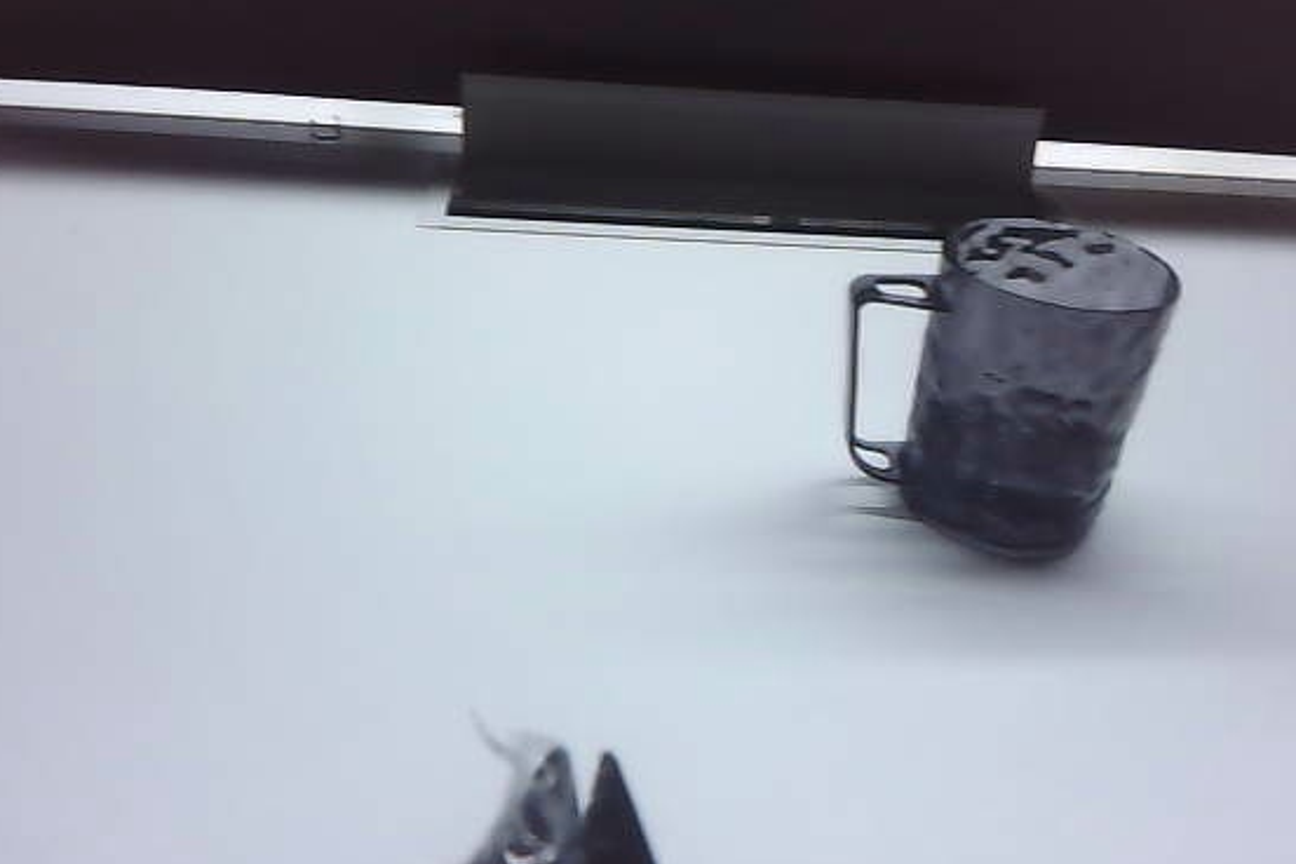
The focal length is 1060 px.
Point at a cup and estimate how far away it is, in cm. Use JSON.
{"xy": [1031, 386], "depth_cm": 34.5}
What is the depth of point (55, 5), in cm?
63.2
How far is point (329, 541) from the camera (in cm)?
35.5
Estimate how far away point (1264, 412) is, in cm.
48.3
